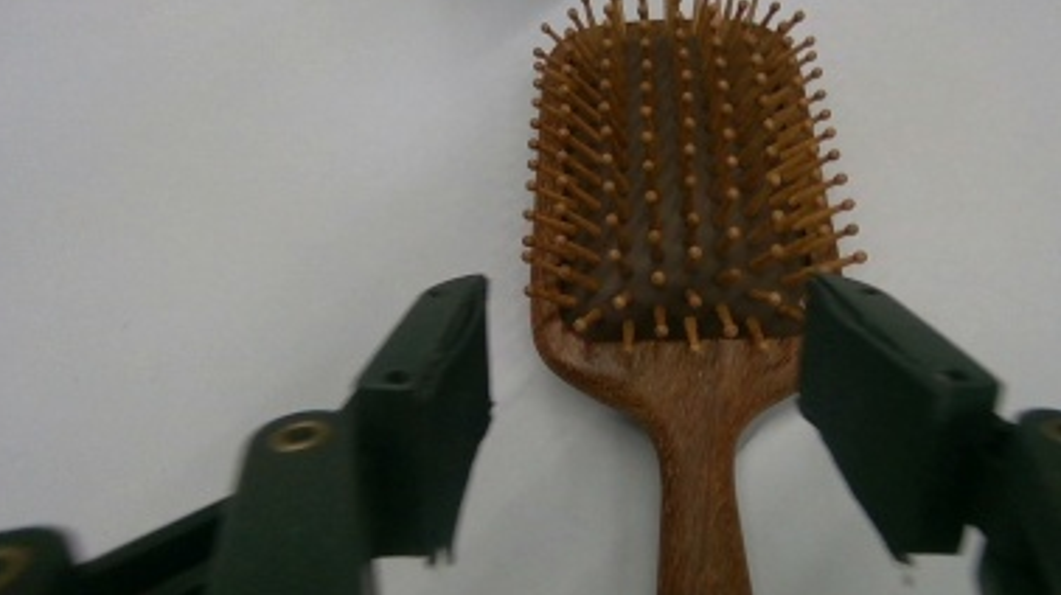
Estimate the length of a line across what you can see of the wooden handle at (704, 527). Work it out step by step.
True size ≈ 1.7 cm
Opposite edges: (662, 528), (740, 527)
Apparent size = √((740 - 662)² + (528 - 527)²) = 78 px
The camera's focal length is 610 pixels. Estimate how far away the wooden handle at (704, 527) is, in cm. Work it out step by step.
Depth = focal length · true size / apparent size = 610 · 1.7 / 78 = 13.3 cm
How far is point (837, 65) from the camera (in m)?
0.212
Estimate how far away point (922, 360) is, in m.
0.074
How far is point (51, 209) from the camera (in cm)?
20.7
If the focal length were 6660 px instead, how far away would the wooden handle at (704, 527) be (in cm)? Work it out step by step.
Depth = focal length · true size / apparent size = 6660 · 1.7 / 78 = 145.2 cm
